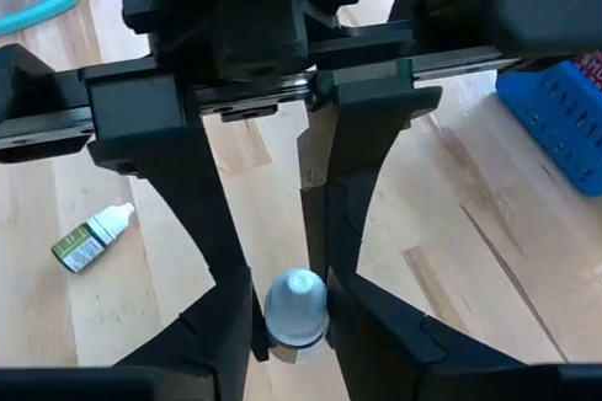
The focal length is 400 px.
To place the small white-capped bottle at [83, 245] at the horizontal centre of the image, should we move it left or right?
right

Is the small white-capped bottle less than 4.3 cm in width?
yes

